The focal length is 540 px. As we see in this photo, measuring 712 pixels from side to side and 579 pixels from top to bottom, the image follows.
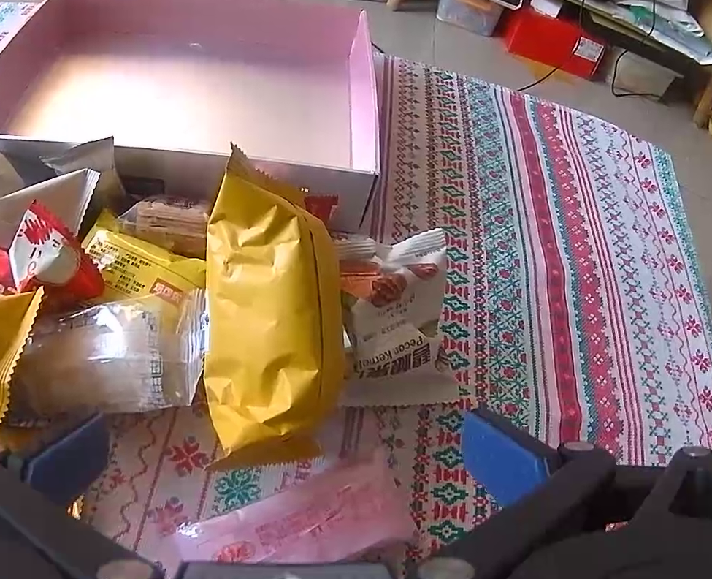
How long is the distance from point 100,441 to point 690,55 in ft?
4.440

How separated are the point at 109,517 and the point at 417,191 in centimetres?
25.8

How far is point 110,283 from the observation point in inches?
8.74

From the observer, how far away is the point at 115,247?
0.746ft

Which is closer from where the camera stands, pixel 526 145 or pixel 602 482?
pixel 602 482

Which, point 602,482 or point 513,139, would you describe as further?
point 513,139

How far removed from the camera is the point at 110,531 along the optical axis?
18.8cm

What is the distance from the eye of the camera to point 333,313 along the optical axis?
197 mm

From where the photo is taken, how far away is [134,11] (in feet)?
1.207

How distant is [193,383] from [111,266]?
7.2cm

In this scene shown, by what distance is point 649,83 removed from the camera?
3.895 feet

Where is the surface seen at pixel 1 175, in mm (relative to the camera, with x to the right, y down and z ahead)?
(-178, -59, 229)

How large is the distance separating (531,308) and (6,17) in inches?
19.36

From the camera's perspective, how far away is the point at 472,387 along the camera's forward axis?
0.884 feet

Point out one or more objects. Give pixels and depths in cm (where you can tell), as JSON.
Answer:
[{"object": "clear cracker packet", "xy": [113, 356]}, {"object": "tall yellow bag", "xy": [275, 304], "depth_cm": 18.2}, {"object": "pecan packet", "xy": [399, 312], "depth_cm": 23.2}, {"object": "pink packet", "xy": [318, 515], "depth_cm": 19.2}, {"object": "empty pink box", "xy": [361, 84]}]

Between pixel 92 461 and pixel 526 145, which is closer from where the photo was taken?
pixel 92 461

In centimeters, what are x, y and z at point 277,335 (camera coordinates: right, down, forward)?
(-2.6, 1.6, 18.1)

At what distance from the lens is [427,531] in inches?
8.70
